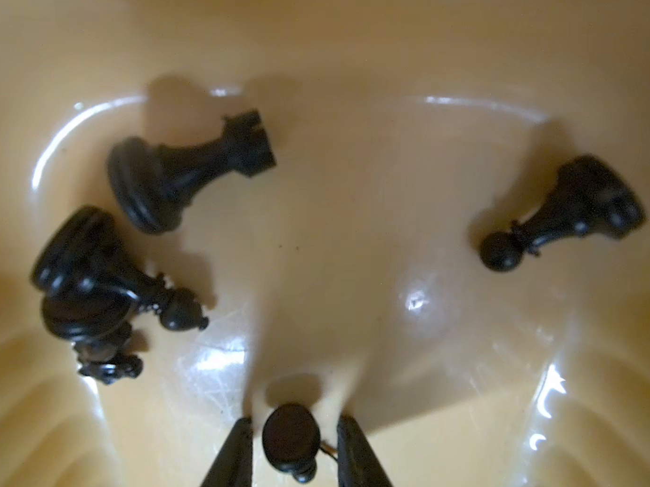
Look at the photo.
### How close are the fingertips to the black pawn at pixel (291, 436), distance-wise (centimeters)? Format: JSON
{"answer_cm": 0.6}

